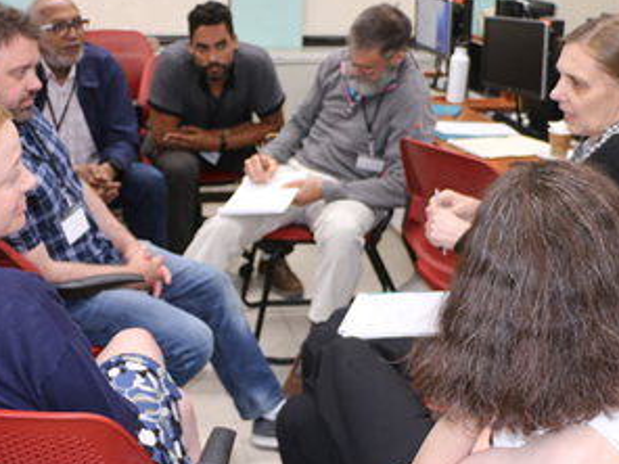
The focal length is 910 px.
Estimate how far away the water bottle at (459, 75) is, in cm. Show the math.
Edges: (461, 45), (455, 104)
Real span ≈ 30.9 cm
Apparent span = √((461 − 455)² + (104 − 45)²) = 59 px
Distance from the camera = focal length × real span ÷ apparent span = 910 × 30.9 ÷ 59 = 476.6 cm
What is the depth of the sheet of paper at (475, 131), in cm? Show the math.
Edges: (435, 131), (516, 131)
Real span ≈ 35.7 cm
Apparent span = 516 − 435 = 81 px
Distance from the camera = focal length × real span ÷ apparent span = 910 × 35.7 ÷ 81 = 401.1 cm
